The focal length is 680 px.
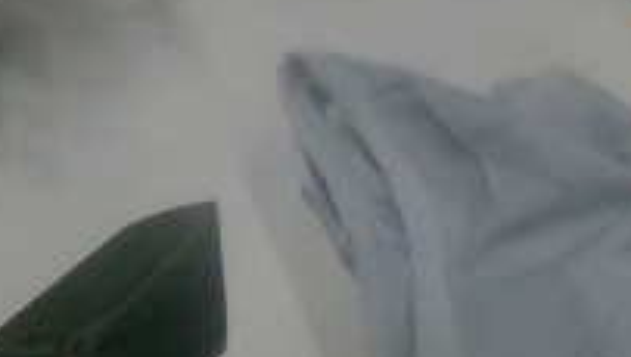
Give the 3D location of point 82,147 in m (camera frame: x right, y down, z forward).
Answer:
(-0.101, -0.013, 0.322)

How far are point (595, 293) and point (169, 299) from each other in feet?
0.557

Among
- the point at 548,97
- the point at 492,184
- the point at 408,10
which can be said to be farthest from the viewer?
the point at 408,10

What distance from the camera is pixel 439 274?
9.83 inches

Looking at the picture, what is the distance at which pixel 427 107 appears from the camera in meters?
0.294

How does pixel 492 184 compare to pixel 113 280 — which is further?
pixel 492 184

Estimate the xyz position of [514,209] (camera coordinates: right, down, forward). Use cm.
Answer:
(7.4, 1.1, 24.2)

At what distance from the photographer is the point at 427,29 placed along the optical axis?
1.385 ft

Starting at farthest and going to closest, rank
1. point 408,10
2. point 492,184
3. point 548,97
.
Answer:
1. point 408,10
2. point 548,97
3. point 492,184

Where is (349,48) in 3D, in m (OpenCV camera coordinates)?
(0.021, -0.076, 0.398)

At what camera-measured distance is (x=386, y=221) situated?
0.260 meters

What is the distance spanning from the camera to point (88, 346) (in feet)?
0.216

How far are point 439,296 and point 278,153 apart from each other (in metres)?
0.121

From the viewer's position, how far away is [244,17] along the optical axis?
1.338ft

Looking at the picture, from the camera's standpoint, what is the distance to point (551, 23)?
44.8 cm

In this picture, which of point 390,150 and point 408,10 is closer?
point 390,150

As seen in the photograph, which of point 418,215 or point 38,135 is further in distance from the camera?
point 38,135

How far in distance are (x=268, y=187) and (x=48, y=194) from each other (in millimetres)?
89

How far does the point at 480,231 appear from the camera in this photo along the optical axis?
0.249m

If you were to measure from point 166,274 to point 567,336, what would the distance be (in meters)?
0.161

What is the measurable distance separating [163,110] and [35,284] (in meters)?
0.108

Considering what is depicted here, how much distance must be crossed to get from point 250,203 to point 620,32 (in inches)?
11.99

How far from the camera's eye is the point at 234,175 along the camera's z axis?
31.8 centimetres
